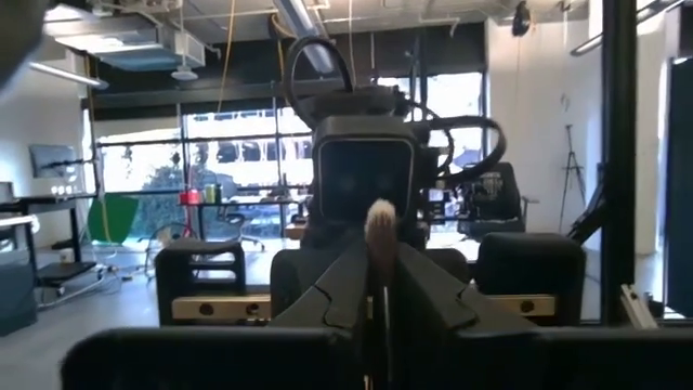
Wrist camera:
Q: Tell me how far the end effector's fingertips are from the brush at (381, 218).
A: ~0.019 m
